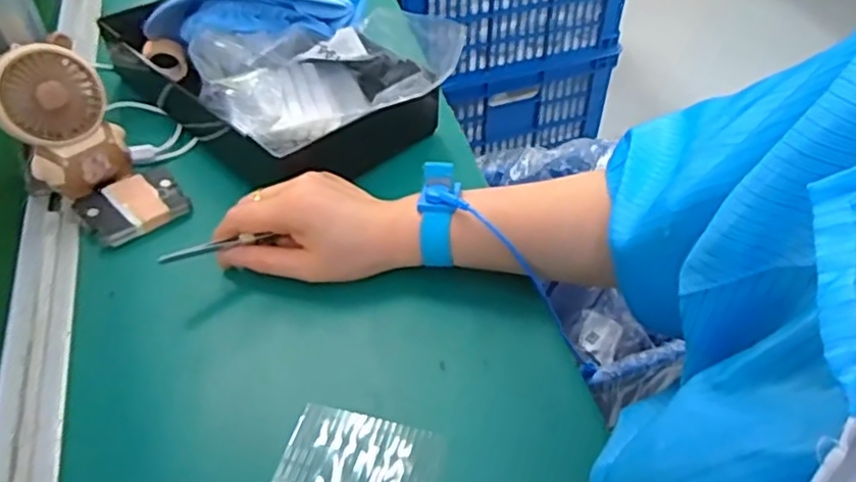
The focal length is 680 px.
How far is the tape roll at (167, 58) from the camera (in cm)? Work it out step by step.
Edges: (145, 40), (188, 72)
Real span ≈ 4.7 cm
Span in the image = √((188 − 145)² + (72 − 40)²) = 54 px
Depth = focal length × real span / span in the image = 680 × 4.7 / 54 = 59.2 cm
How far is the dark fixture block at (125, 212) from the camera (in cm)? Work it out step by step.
Edges: (86, 229), (178, 185)
Real span ≈ 7.6 cm
Span in the image = √((178 − 86)² + (229 − 185)²) = 102 px
Depth = focal length × real span / span in the image = 680 × 7.6 / 102 = 50.7 cm
